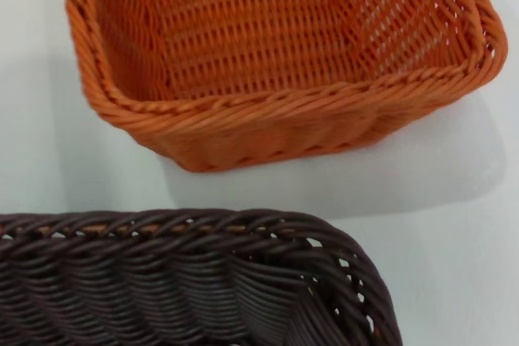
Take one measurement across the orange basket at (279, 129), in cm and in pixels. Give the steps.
Real span ≈ 18.3 cm
Edges: (82, 81), (489, 81)
Span in the image = 489 − 82 = 407 px
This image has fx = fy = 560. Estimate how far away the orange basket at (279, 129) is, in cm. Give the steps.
Depth = focal length × real span / span in the image = 560 × 18.3 / 407 = 25.2 cm
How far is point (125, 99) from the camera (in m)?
0.249
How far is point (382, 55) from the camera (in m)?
0.345
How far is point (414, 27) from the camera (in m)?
0.319
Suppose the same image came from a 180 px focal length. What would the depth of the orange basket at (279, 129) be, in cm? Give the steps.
Depth = focal length × real span / span in the image = 180 × 18.3 / 407 = 8.1 cm
